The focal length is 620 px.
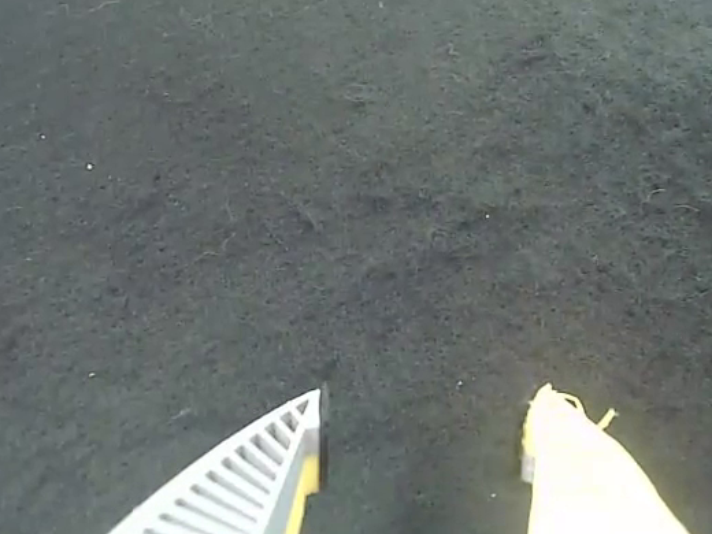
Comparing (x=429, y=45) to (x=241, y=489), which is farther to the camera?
(x=429, y=45)

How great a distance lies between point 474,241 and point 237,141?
0.08 metres

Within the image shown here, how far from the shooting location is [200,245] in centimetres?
18.4

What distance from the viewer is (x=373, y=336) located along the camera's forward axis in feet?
0.57

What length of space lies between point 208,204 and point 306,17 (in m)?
0.08

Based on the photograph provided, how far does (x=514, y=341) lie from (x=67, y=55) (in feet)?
0.57

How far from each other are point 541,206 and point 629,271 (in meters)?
0.03

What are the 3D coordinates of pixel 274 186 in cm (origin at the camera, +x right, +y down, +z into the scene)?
(-2.5, -2.5, 19.1)

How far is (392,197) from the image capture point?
0.621 ft

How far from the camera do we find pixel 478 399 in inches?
6.55

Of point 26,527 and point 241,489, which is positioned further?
point 26,527

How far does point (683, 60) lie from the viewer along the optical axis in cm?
20.7

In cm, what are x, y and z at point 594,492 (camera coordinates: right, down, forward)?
(3.5, 3.3, 9.2)

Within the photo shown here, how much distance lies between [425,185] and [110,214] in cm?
9.6

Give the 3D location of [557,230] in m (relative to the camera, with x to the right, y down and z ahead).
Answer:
(0.060, -0.011, 0.184)

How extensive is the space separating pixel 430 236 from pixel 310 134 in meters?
0.05

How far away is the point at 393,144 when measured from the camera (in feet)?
0.64

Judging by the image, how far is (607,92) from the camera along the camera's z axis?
20.3cm

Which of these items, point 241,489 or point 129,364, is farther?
point 129,364

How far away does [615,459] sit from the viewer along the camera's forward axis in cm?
10.0

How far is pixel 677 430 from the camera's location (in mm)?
163
